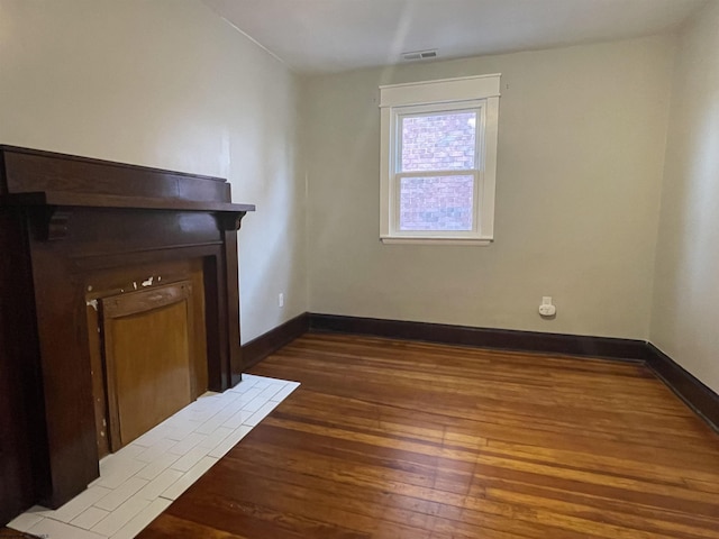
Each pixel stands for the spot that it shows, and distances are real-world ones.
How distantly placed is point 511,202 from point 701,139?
1.24 metres

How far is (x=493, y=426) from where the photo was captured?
2.19 m

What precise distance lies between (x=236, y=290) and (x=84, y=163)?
1181mm

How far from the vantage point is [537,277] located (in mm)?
3352

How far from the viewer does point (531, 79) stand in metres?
3.17

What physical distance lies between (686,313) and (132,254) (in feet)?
10.9

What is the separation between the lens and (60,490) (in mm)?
1547

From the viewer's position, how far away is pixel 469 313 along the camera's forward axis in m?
3.56

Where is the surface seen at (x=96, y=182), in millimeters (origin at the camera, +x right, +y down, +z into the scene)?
(-1193, -394, 1788)

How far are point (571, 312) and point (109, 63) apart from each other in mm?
3548

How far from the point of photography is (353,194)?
3.76 metres

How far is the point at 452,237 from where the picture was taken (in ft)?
11.4

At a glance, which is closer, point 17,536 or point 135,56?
point 17,536

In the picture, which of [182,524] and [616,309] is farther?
[616,309]

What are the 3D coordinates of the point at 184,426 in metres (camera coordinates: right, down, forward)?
(-0.96, 0.86, 2.17)

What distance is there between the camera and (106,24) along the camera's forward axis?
1.85m

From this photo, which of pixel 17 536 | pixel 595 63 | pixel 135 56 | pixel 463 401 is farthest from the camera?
pixel 595 63

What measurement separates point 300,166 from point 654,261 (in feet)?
10.1

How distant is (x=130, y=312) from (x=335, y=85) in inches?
107

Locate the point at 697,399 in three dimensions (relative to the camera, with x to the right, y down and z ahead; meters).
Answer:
(2.01, 0.77, 2.35)

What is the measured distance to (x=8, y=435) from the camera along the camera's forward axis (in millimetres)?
1467

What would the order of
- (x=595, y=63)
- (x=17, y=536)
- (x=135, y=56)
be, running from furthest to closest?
(x=595, y=63)
(x=135, y=56)
(x=17, y=536)

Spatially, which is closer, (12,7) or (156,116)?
(12,7)
